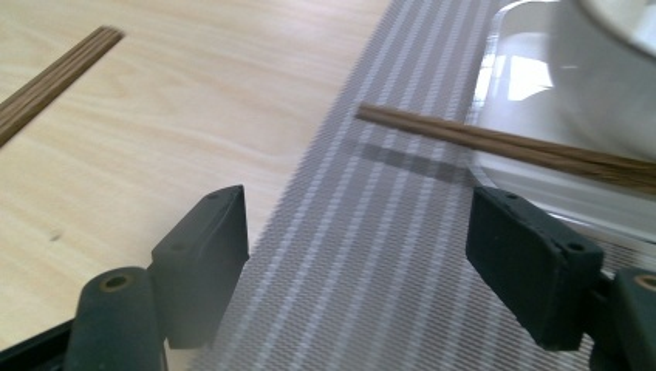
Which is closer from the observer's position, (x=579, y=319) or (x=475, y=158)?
(x=579, y=319)

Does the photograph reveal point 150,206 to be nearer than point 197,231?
No

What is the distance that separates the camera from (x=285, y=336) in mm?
130

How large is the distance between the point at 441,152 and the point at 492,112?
0.129 feet

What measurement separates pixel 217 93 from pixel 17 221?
121 mm

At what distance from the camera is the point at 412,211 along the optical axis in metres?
0.15

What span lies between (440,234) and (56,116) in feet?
0.76

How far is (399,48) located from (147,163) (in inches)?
6.51

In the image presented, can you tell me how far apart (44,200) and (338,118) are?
15.9 cm

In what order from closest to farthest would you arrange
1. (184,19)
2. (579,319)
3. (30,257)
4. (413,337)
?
1. (579,319)
2. (413,337)
3. (30,257)
4. (184,19)

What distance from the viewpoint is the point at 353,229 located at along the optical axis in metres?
0.15

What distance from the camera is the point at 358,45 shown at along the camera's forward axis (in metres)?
0.22

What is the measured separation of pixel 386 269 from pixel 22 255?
16.8cm

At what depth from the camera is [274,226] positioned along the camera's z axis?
0.507 ft

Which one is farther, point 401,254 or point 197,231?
point 401,254

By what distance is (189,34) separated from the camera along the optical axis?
238 mm

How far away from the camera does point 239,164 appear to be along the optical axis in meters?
0.18

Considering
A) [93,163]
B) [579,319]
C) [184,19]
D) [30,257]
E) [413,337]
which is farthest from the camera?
[184,19]

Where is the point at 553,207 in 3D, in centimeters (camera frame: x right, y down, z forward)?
(10.1, 1.0, 14.9)

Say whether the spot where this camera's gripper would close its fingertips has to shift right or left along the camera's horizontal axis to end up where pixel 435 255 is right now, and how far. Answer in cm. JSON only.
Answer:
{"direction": "right", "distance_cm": 3.7}

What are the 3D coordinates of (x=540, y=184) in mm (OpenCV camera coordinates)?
(99, 0, 156)

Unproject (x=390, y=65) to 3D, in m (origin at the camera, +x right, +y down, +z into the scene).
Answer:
(0.039, -0.074, 0.207)

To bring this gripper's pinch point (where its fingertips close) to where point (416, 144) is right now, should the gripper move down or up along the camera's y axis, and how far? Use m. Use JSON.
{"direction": "up", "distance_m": 0.028}

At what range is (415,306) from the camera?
5.22 inches

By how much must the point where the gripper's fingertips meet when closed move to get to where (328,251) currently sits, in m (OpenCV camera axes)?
(-0.008, 0.022, 0.034)

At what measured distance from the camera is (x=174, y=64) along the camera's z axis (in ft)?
0.73

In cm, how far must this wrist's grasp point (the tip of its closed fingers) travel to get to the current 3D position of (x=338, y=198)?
4.8
